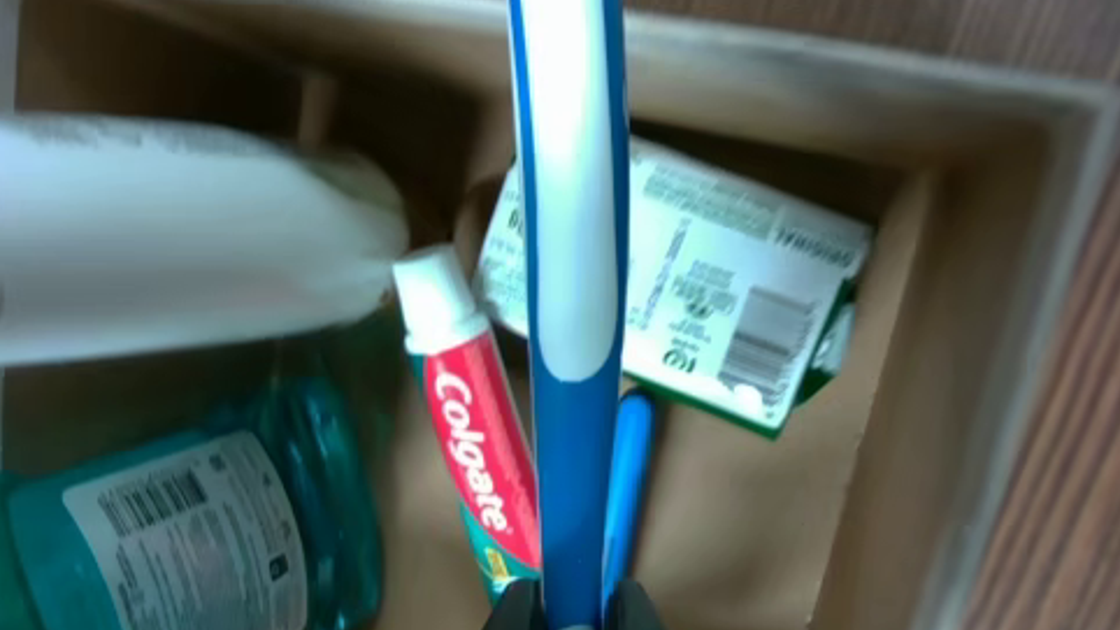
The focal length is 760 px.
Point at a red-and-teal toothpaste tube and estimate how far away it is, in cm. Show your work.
Position in the image: (449, 328)
Edges: (438, 432), (513, 407)
Apparent size = √((513 - 438)² + (432 - 407)²) = 79 px
Real size ≈ 2.0 cm
Depth = focal length · real size / apparent size = 760 · 2.0 / 79 = 19.2 cm
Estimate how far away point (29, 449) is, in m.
0.162
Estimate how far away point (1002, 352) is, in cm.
10.0
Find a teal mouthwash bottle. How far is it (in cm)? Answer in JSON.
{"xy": [82, 605], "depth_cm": 14.5}
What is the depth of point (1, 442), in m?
0.157
